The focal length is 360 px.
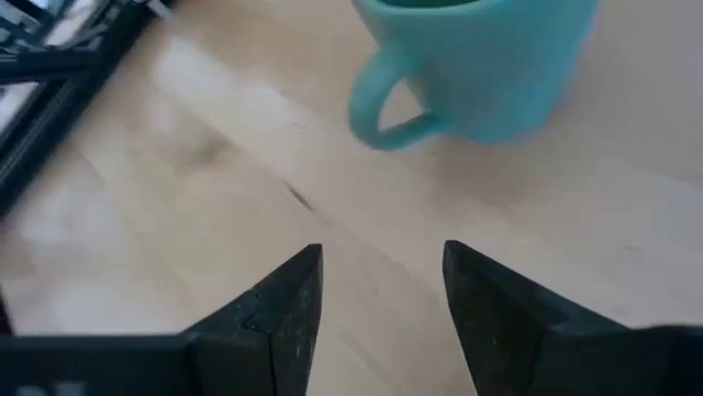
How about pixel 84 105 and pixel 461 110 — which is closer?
pixel 461 110

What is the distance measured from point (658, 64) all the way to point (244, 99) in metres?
0.242

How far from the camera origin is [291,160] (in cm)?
22.8

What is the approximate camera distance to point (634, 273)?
0.138 meters

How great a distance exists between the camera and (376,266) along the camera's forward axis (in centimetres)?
18.2

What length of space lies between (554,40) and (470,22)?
37mm

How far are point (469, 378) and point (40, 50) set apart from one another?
17.14 inches

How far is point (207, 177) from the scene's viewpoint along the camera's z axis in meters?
0.255

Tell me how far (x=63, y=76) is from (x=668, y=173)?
46.3 centimetres

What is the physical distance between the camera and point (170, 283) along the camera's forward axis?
9.35 inches

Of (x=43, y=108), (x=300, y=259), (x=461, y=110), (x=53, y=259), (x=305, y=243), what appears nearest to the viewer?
(x=300, y=259)

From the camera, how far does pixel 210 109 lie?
0.913 feet

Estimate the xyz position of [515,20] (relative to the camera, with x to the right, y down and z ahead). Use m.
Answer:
(0.048, -0.052, 0.102)

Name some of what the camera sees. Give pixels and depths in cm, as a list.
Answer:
- mug [483,66]: 11.9 cm

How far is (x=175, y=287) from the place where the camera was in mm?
234

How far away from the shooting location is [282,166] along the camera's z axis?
229 mm

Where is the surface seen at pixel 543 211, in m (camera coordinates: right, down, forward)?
(0.086, 0.005, 0.158)

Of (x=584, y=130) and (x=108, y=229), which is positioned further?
(x=108, y=229)
